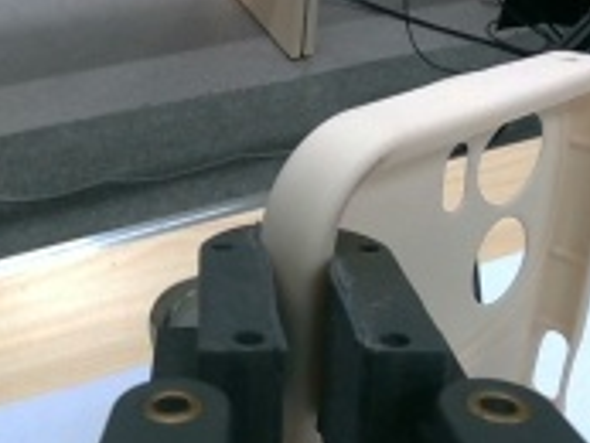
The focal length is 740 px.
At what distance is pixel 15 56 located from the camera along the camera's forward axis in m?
1.782

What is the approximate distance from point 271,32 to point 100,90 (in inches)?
18.28

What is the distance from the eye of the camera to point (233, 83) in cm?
172.3

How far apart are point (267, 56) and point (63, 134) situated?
0.548m

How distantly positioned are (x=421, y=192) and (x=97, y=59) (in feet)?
5.879

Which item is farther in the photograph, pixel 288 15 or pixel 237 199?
pixel 288 15

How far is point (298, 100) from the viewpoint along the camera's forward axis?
1.685 m

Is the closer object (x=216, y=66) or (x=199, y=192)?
(x=199, y=192)

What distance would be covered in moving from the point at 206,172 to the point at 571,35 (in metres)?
0.750

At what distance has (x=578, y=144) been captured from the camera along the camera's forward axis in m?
0.136

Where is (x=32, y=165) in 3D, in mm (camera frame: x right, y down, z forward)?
(-541, -115, 1477)

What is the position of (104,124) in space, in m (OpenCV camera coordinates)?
(-0.420, -0.212, 1.590)

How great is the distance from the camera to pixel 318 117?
5.374 feet

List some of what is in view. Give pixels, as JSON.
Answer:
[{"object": "phone case", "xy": [458, 189]}]

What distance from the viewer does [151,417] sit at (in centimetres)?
6.0

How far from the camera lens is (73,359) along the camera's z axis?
13.53 inches

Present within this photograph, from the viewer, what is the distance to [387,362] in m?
0.067

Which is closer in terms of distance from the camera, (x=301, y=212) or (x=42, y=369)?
(x=301, y=212)
